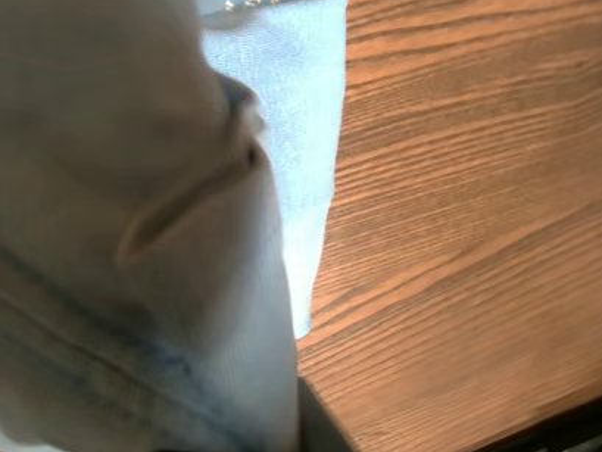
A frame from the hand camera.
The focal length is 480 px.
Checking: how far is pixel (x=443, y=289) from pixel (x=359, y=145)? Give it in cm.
approximately 11.6 centimeters

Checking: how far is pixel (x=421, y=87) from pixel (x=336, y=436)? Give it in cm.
approximately 19.3 centimeters

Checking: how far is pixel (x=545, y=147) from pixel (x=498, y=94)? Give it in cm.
approximately 5.0 centimeters

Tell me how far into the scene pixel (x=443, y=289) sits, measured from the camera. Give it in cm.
approximately 29.6 centimeters

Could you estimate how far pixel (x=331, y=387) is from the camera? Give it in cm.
approximately 30.4 centimeters

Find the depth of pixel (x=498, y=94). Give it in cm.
approximately 24.5 centimeters

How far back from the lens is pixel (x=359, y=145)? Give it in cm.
approximately 23.1 centimeters

